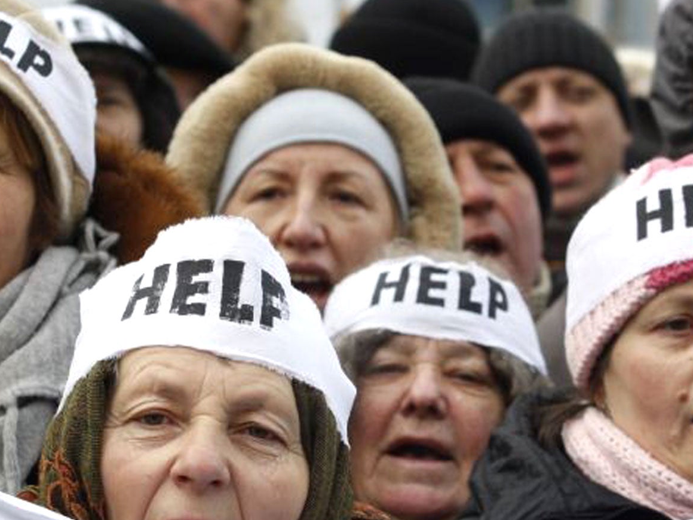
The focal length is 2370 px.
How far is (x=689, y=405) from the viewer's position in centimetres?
337

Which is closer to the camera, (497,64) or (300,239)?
(300,239)

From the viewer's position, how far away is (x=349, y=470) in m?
3.22

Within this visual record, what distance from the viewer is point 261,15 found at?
21.5 ft

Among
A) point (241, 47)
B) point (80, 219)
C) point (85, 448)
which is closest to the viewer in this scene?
point (85, 448)

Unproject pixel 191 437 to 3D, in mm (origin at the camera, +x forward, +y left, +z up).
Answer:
(2958, 193, -220)

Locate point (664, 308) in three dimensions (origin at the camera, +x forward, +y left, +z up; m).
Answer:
(3.45, -0.46, -0.07)

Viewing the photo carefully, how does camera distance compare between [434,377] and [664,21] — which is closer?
[434,377]

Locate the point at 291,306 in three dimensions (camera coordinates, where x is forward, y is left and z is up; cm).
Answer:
(315, 7, -6)

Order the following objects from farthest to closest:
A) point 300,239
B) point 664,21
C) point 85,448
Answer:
1. point 664,21
2. point 300,239
3. point 85,448

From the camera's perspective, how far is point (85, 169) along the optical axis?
3.60 meters

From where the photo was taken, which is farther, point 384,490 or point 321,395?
point 384,490

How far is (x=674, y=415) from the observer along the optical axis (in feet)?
11.1

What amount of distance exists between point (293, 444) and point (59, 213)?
686 millimetres

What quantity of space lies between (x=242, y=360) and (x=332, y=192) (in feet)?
4.74

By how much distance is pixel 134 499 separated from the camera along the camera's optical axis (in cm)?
296

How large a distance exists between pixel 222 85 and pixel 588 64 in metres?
1.49

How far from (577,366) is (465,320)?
489 millimetres

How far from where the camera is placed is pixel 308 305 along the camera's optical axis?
3.22m

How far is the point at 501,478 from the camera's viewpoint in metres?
3.51

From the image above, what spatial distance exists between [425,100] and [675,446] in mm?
1873

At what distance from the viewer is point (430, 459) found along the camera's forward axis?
3.96m

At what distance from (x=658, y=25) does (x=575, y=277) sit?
5.60 ft
